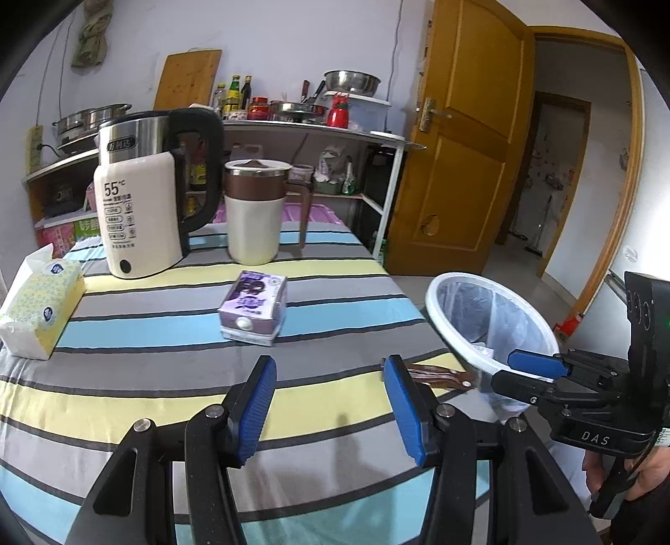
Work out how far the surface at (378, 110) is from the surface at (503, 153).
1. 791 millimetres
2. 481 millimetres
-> 1.
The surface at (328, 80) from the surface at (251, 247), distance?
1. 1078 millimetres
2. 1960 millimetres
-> 1.
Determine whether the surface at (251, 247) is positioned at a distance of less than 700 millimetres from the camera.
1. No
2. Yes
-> 2.
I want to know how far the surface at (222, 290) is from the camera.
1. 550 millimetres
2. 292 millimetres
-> 2.
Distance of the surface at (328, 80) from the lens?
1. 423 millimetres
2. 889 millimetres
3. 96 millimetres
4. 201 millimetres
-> 2.
